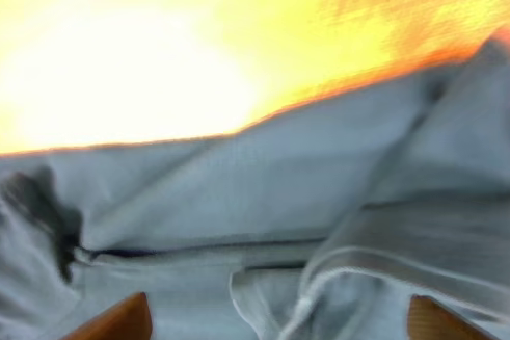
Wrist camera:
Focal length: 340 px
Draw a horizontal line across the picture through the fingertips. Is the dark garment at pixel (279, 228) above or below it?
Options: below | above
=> above
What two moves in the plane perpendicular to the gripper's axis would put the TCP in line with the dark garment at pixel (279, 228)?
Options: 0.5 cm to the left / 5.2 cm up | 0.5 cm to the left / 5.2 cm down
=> 0.5 cm to the left / 5.2 cm down
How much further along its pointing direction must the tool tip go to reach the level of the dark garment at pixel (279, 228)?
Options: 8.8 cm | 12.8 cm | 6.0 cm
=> 12.8 cm
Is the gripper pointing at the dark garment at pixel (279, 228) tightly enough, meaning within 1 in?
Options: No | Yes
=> No
